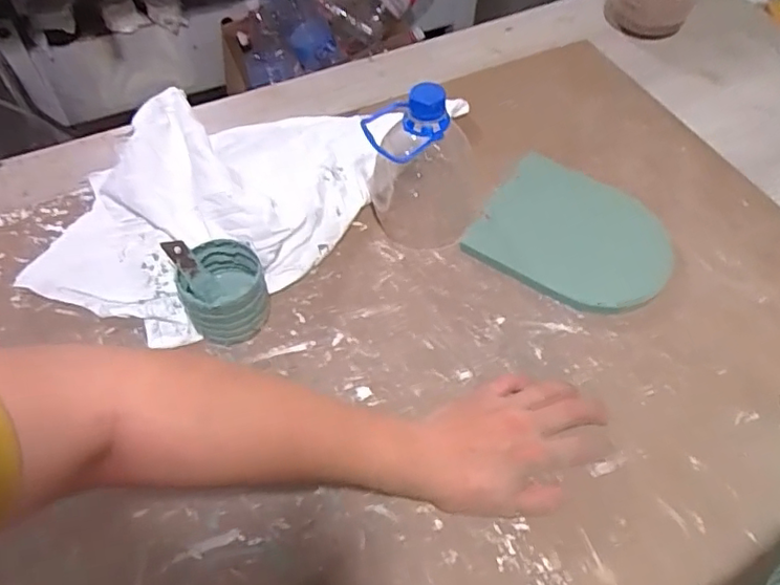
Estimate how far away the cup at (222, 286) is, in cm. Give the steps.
Edges: (224, 238), (224, 345)
Actual span ~ 8.7 cm
Span in pixels = 345 - 238 = 107 px
Focal length ~ 600 px
Depth = focal length * actual span / span in pixels = 600 * 8.7 / 107 = 48.8 cm
